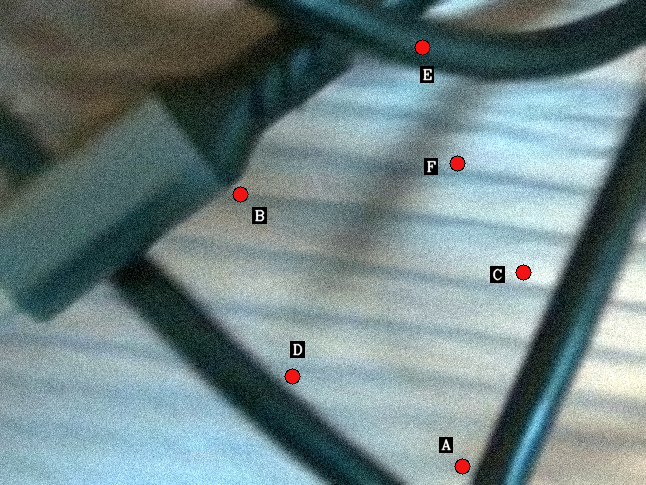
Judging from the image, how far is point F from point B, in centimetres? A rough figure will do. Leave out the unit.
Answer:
3
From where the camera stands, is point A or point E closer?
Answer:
point E
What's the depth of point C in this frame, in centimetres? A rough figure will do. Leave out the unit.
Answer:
13
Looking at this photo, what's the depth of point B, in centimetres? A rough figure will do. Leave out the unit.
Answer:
13
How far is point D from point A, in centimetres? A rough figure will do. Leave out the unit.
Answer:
3
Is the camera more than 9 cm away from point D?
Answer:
yes
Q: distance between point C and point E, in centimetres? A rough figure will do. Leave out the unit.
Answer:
4
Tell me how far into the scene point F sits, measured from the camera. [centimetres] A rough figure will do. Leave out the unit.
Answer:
13
